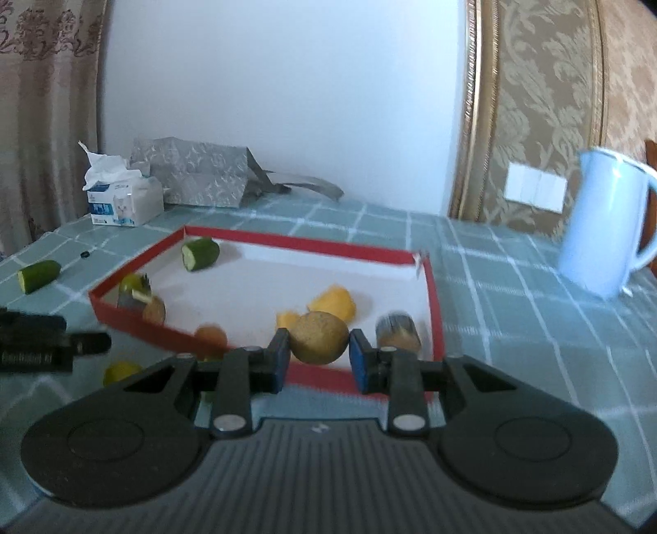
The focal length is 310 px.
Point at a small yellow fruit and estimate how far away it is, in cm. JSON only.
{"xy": [336, 301], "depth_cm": 27.0}
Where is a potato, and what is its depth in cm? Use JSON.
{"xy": [320, 336], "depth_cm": 13.4}
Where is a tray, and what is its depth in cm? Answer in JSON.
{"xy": [261, 275], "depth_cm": 34.8}
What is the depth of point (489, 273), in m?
0.390
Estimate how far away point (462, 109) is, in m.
0.569
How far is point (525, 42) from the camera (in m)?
0.449
